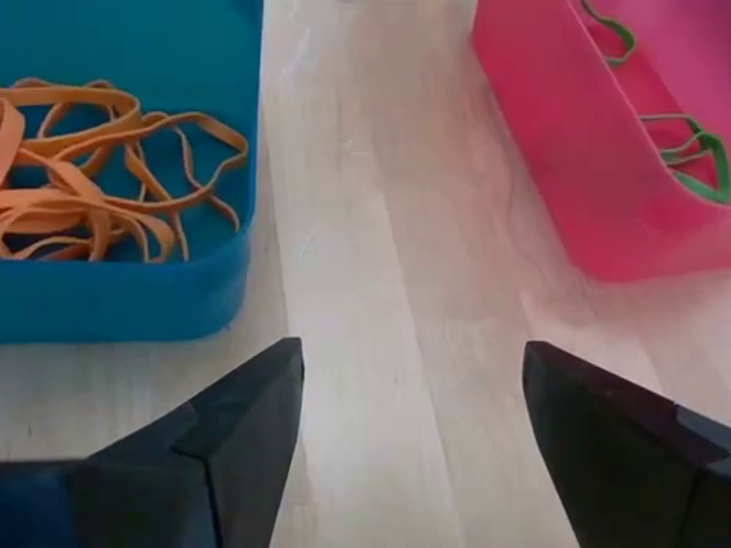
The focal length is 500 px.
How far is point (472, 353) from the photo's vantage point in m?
0.186

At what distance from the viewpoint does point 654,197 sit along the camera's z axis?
15.8 cm

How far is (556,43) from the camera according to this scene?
0.635 ft

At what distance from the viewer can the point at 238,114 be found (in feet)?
0.689

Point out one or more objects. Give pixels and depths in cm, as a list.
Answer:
- table (399, 305): 19.1 cm

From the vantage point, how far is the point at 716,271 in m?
0.222

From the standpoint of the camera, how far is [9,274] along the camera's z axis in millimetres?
112

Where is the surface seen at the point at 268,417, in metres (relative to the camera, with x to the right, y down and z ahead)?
(-0.016, 0.023, 0.080)

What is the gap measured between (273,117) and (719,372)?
0.218 m

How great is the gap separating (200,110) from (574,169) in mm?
157

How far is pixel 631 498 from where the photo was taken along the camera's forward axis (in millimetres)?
69

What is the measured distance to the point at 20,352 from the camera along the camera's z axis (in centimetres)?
16.2

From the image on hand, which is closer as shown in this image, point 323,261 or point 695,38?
point 323,261

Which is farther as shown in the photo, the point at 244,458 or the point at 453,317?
the point at 453,317

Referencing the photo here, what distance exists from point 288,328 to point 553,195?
12.7 cm

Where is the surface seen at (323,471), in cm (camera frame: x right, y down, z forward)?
(-1.3, 6.4, 15.9)

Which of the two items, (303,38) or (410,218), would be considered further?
(303,38)

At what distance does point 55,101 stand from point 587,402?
8.19 inches
